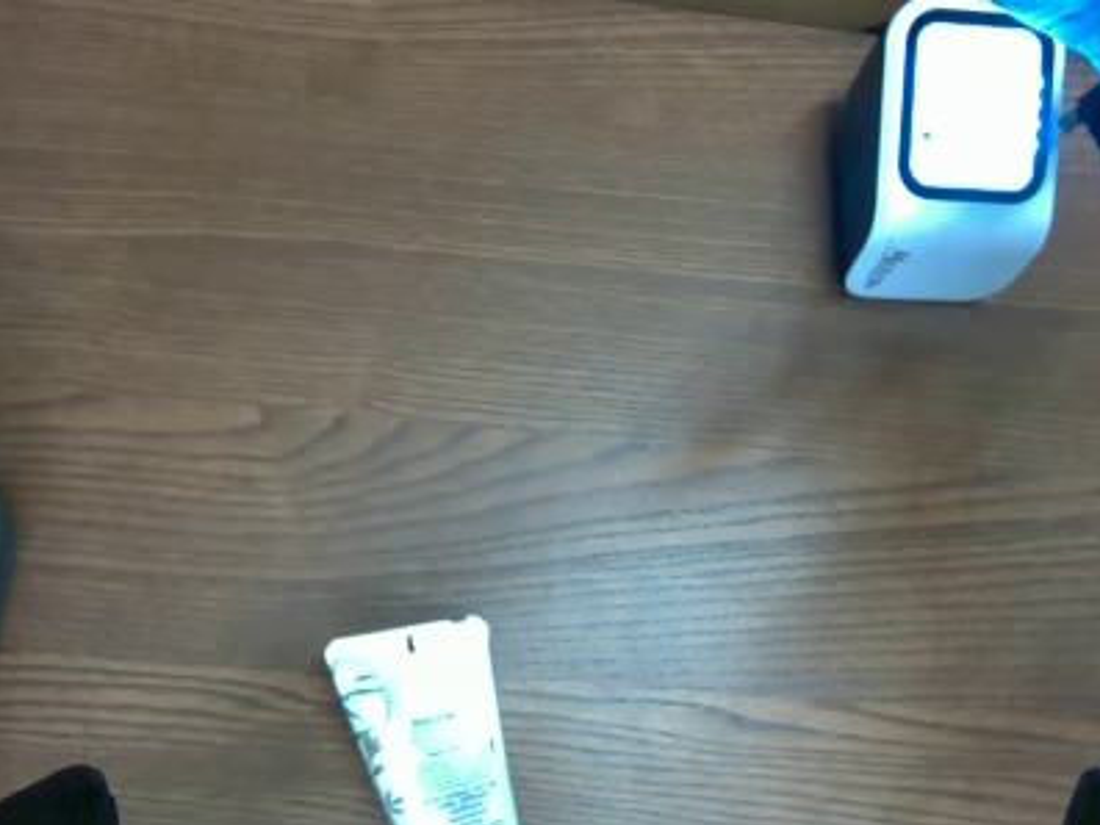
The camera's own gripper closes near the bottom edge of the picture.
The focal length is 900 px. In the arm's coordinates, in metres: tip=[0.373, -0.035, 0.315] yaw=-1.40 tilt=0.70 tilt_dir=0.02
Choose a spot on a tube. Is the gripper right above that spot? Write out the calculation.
Tube: at (408, 674)
Going straight down, the gripper lands at: (484, 743)
Offset right in the image ≈ -0.033 m
Offset up in the image ≈ 0.029 m
Image right, in the arm's axes = (cos(yaw), sin(yaw)) = (cos(-1.40), sin(-1.40)) = (0.170, -0.985)
Image up, in the arm's axes = (-sin(yaw), cos(yaw)) = (0.985, 0.170)
Move = offset right × image right + offset up × image up = -0.033 × (0.170, -0.985) + 0.029 × (0.985, 0.170) = (0.023, 0.037) m
New position = tip + move = (0.373, -0.035) + (0.023, 0.037) = (0.396, 0.002) m
Distance to move = √(0.023² + 0.037²) = 0.044 m
Lined up (within 0.02 m)? 0.044 ≥ 0.02, so no
